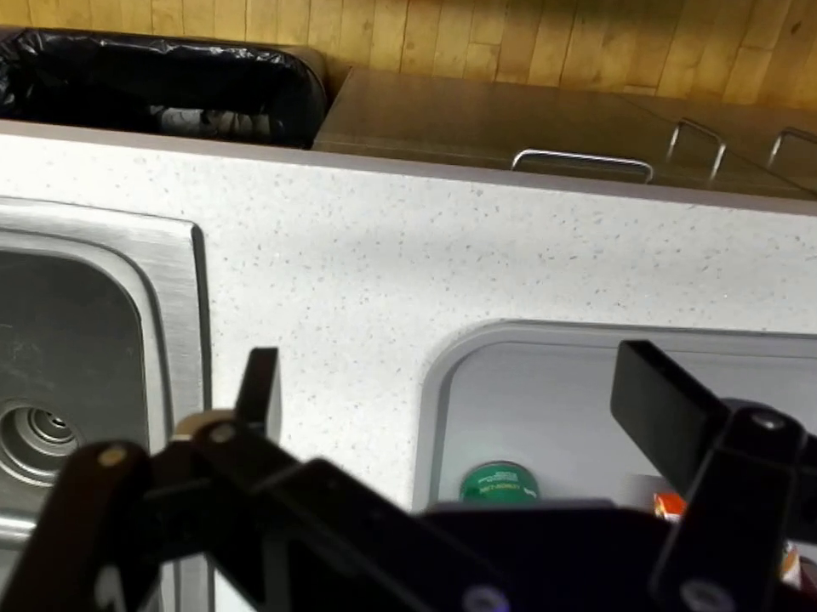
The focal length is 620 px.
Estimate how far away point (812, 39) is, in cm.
103.1
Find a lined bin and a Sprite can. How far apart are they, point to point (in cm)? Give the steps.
Lined bin: pixel (156, 82), depth ≈ 72.8 cm
Sprite can: pixel (499, 482), depth ≈ 43.8 cm
Offset in the image plane ≈ 50.2 cm
Depth offset = 72.8 − 43.8 = 29.0 cm
Total distance = √(offset in the image plane² + depth offset²) = √(50.2² + 29.0²) = 58.0 cm
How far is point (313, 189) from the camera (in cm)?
37.6
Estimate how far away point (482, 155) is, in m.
0.555
